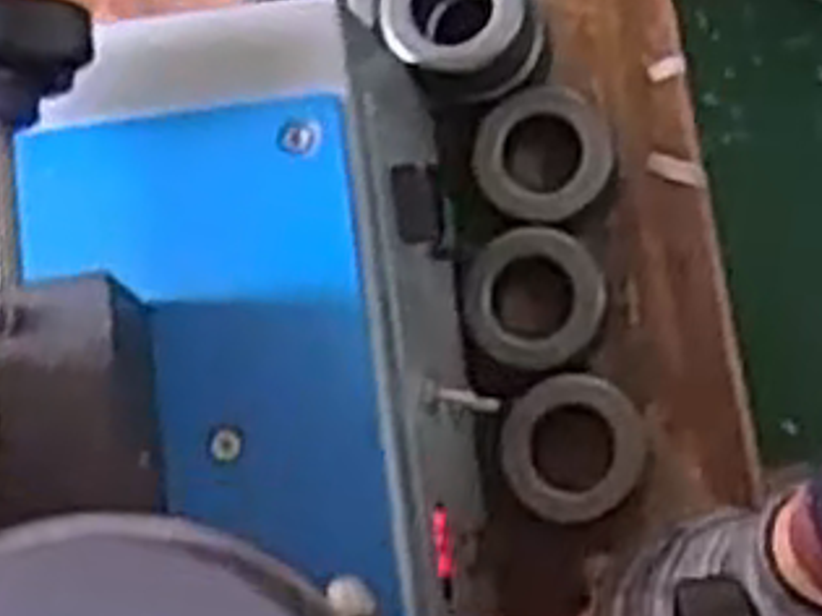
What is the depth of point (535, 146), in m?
0.764
